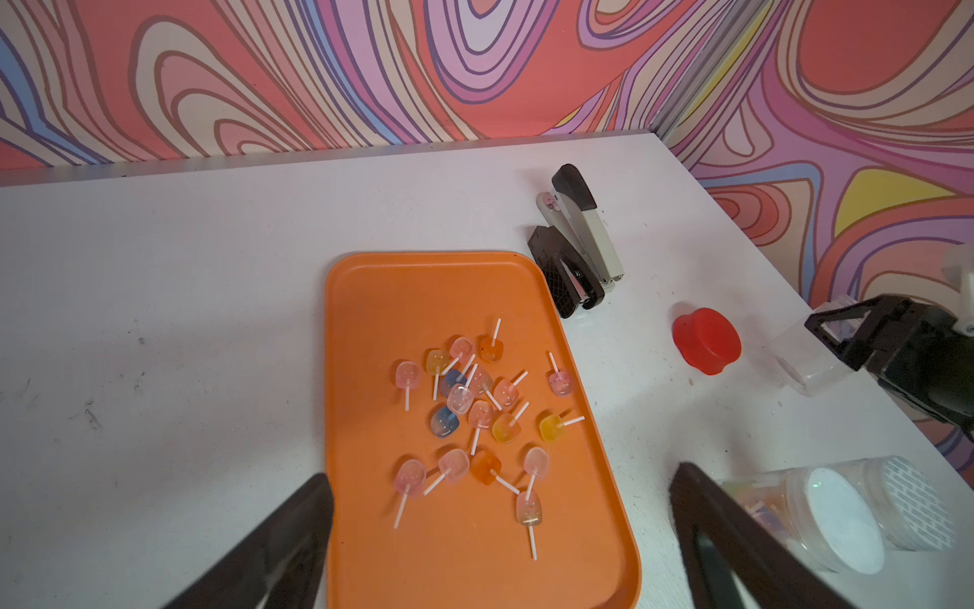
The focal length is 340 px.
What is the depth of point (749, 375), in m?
0.421
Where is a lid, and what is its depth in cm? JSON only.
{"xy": [843, 518], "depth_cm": 21.4}
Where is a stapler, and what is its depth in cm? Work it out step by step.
Position in the image: (573, 250)
Opposite edges: (532, 255), (604, 225)
Apparent size = √((604 − 532)² + (255 − 225)²) = 78 px
True size ≈ 9.2 cm
Distance = focal length × true size / apparent size = 340 × 9.2 / 78 = 40.1 cm
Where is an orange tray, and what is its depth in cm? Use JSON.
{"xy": [401, 301], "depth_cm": 32.9}
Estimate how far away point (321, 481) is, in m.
0.086
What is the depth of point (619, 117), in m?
0.655
